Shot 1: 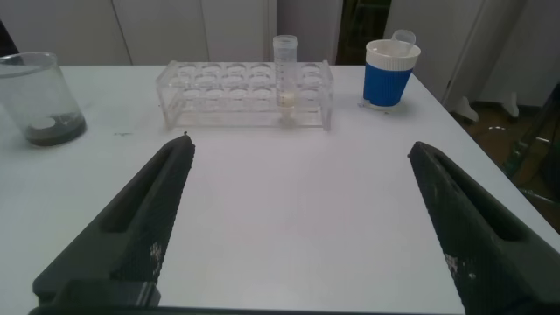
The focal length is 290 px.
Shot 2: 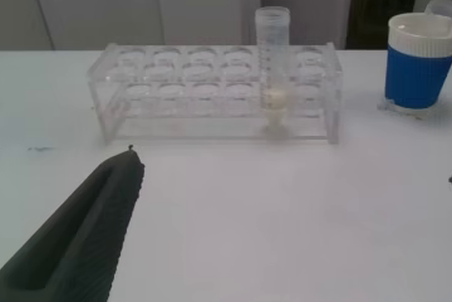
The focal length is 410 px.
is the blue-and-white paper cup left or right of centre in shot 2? right
